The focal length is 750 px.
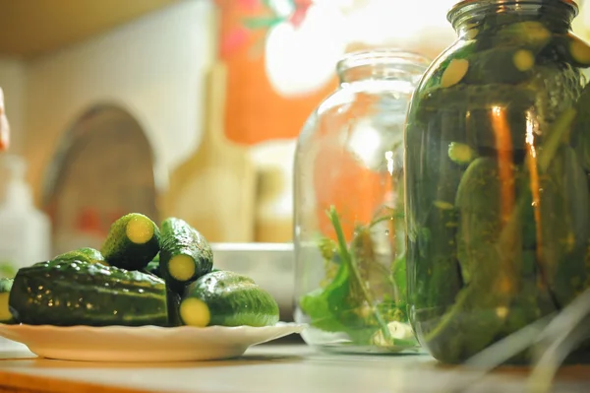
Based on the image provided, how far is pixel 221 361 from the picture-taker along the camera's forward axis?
554 mm

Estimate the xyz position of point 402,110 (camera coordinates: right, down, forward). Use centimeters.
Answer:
(10, -8, 72)

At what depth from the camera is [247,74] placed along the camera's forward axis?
179 cm

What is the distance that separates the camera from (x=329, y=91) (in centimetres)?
162

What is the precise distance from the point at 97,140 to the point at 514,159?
1.93m

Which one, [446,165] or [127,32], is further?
[127,32]

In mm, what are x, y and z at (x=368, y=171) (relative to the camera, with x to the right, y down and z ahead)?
(70, -23, 717)

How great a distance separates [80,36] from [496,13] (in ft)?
6.51

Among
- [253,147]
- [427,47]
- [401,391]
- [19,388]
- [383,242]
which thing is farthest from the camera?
[253,147]

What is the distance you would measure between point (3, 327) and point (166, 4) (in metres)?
1.57

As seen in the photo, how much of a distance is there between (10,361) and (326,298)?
0.26 metres

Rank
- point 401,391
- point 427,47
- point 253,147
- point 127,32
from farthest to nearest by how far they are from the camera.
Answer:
point 127,32 → point 253,147 → point 427,47 → point 401,391

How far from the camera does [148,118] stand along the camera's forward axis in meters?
2.03

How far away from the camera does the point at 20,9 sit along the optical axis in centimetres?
207

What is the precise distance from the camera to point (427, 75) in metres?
0.56

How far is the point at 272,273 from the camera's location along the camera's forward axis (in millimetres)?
911

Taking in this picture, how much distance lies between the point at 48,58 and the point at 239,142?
3.41ft

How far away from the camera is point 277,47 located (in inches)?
68.0

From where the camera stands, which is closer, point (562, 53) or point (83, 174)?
point (562, 53)

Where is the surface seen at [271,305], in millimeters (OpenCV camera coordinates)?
(-18, 87, 600)

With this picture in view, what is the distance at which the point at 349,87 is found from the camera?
2.46ft

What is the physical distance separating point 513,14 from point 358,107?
228mm

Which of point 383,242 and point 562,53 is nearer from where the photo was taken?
point 562,53
